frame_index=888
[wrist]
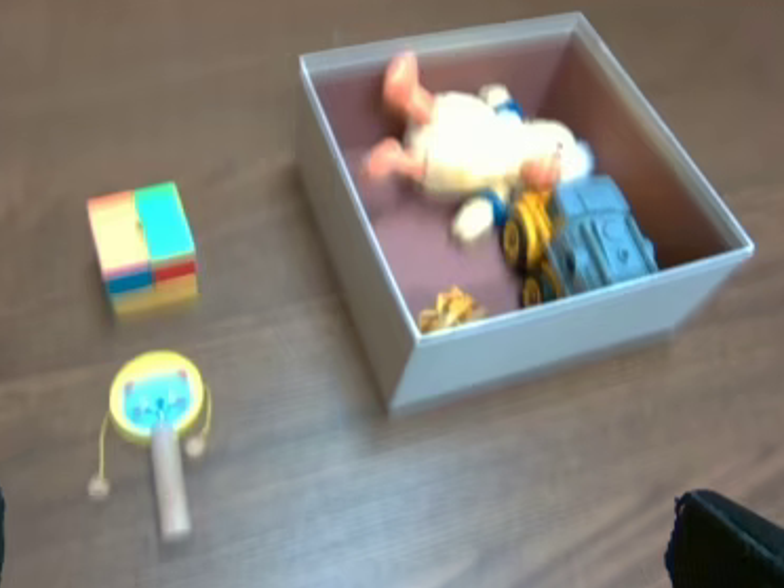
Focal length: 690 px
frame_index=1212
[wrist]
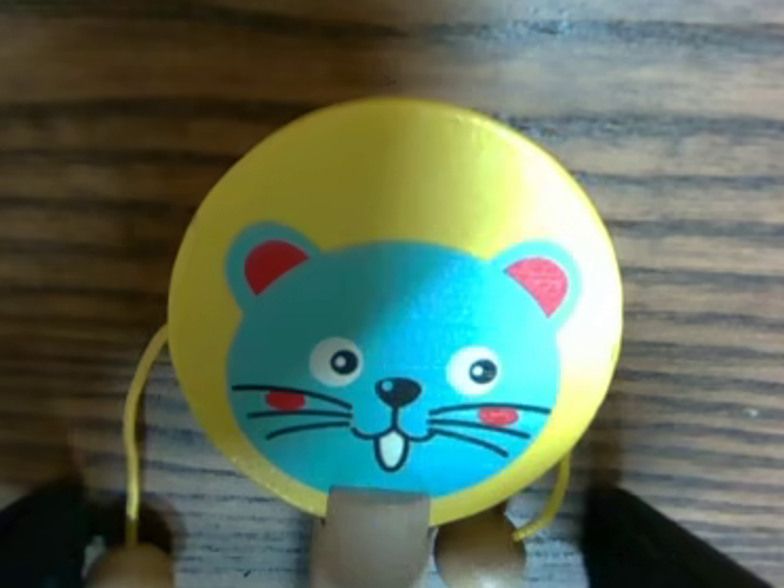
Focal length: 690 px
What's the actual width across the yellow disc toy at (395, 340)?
0.048 m
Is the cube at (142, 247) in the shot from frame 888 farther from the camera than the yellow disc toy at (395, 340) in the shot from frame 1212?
yes
